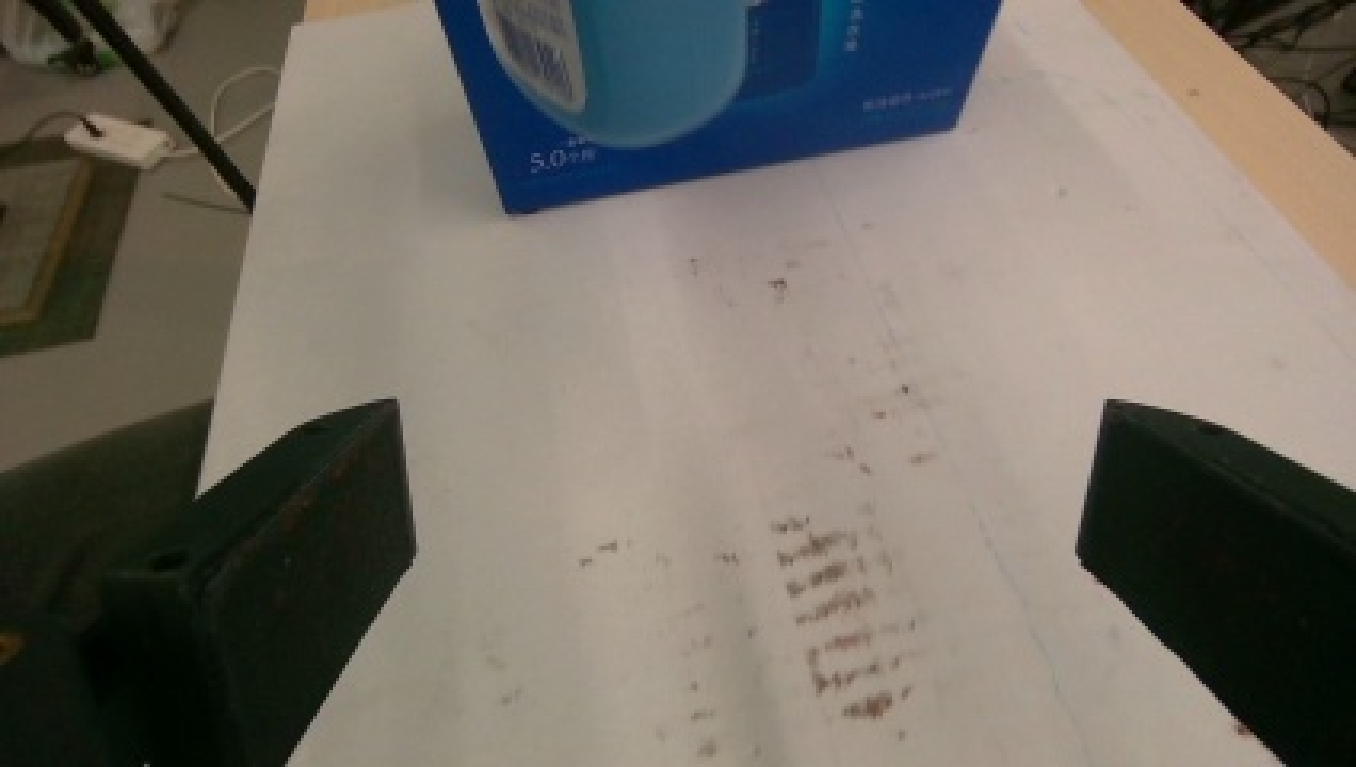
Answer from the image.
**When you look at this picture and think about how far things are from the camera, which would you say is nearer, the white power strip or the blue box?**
The blue box

